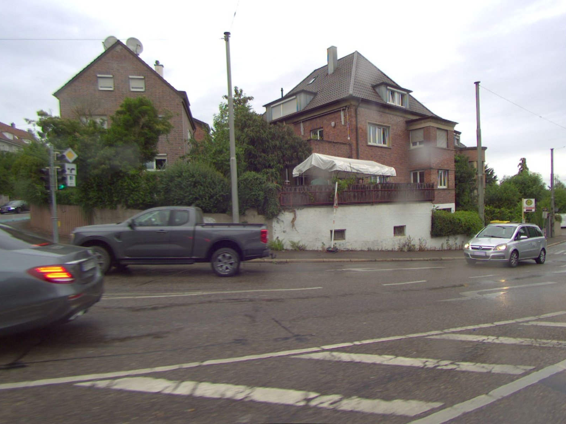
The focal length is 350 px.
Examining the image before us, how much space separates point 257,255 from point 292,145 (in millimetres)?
10645

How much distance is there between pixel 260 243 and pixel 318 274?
22.6 ft

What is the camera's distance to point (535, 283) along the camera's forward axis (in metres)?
8.75

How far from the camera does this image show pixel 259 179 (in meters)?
15.6

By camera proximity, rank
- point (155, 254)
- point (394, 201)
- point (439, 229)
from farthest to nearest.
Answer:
point (439, 229)
point (394, 201)
point (155, 254)

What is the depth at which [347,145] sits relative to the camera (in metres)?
21.4

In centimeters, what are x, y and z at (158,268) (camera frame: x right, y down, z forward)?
(-380, 168, 1085)

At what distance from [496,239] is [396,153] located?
42.1ft

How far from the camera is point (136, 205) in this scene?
16.2 m

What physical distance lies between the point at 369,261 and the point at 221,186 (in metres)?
6.98

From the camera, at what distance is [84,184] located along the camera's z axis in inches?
659

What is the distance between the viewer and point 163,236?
9251mm

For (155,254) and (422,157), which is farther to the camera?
(422,157)

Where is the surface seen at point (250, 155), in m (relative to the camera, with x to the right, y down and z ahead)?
(-1.69, -2.84, 18.51)

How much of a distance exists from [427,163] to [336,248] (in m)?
12.0

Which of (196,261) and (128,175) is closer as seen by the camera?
(196,261)

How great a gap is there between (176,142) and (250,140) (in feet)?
38.1

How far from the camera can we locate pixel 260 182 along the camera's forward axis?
51.2ft

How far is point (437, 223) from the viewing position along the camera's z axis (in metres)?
17.8

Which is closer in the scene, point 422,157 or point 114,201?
point 114,201

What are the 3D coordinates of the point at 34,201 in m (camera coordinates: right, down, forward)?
(-13.59, -0.55, 19.74)

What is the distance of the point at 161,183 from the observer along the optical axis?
50.0 feet

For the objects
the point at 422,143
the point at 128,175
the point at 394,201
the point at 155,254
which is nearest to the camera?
the point at 155,254
